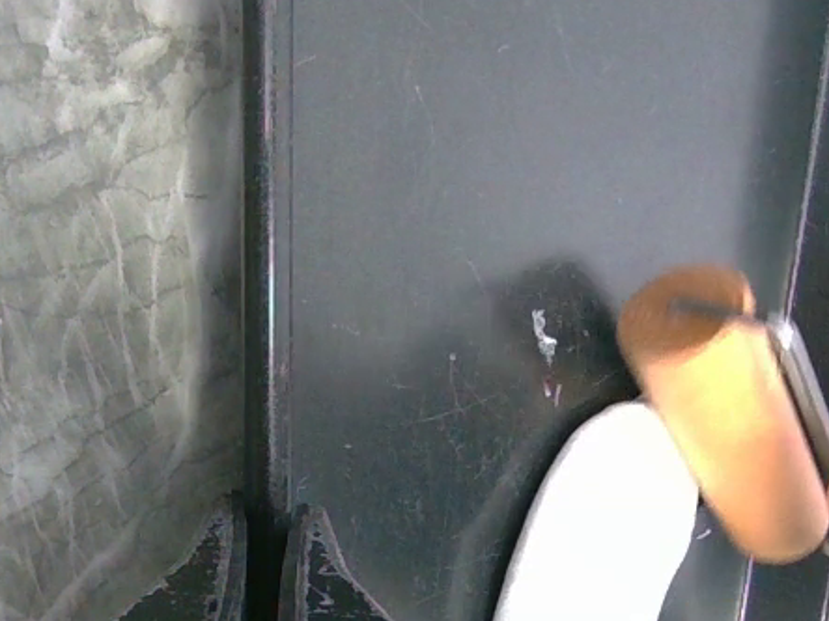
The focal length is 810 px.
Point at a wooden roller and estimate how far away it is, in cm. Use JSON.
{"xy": [697, 355], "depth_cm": 18.5}
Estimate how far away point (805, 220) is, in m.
0.261
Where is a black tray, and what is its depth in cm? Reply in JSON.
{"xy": [538, 135], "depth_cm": 18.1}
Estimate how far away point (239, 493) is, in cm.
15.2
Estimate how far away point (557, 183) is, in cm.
18.9
